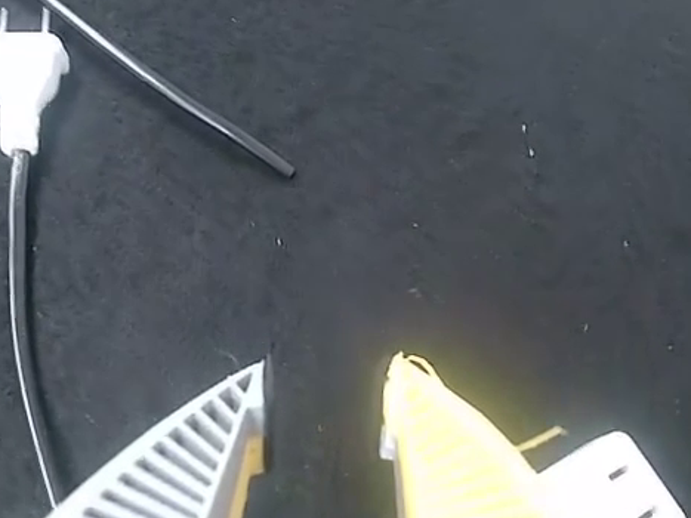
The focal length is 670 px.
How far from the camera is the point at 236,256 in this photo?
0.662 ft

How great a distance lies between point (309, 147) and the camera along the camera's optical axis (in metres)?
0.225

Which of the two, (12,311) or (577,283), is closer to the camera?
(12,311)

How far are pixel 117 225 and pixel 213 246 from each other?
29 mm

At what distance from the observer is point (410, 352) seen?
0.197 m

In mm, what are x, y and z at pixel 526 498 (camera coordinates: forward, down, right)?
(84, 30, 23)

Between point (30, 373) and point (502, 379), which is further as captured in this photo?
point (502, 379)

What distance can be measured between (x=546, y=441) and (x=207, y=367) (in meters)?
0.098

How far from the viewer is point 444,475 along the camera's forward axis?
88 millimetres

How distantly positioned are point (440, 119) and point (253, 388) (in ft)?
0.493

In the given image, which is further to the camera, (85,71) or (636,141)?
(636,141)

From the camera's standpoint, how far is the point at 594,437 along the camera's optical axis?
0.636 feet

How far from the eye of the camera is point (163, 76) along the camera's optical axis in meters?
0.229

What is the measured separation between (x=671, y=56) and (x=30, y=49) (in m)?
0.237

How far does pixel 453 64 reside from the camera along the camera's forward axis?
9.97 inches

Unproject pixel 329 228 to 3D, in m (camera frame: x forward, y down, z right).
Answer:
(0.212, -0.010, -0.005)

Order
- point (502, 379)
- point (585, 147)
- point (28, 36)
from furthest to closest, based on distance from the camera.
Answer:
point (585, 147)
point (28, 36)
point (502, 379)

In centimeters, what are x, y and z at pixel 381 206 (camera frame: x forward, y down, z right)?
(21.9, -1.7, 1.2)

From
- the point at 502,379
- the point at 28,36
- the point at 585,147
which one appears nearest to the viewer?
the point at 502,379

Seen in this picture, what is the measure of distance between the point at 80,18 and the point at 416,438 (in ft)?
0.671

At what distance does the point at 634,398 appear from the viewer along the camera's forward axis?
0.662 feet

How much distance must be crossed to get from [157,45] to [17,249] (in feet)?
0.290

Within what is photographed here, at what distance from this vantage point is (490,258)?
21.6 centimetres
